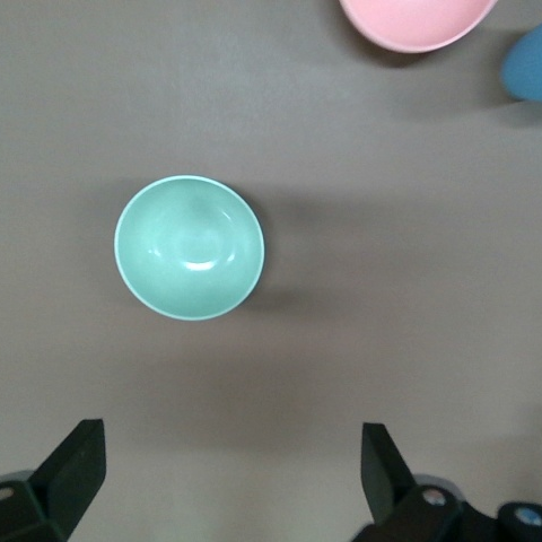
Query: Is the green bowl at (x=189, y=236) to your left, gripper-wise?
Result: Yep.
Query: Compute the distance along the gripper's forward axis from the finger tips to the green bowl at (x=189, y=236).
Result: 0.281 metres.
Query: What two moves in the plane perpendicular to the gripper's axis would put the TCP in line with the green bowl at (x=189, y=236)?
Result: 0.063 metres left, 0.064 metres up.
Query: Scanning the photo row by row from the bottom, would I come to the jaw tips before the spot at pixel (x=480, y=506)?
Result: Nope.
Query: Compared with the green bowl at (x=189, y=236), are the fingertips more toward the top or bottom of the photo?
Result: Bottom.
